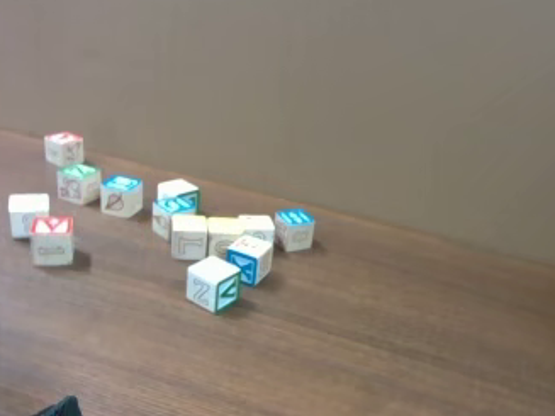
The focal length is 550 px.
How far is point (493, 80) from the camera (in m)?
0.564
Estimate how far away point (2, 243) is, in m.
0.467
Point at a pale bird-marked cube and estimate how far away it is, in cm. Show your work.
Position in the image: (213, 282)
Opposite edges: (213, 257), (213, 311)
Apparent size = 311 - 257 = 54 px
True size ≈ 4.3 cm
Depth = focal length × true size / apparent size = 550 × 4.3 / 54 = 43.8 cm
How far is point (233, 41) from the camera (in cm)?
60.2
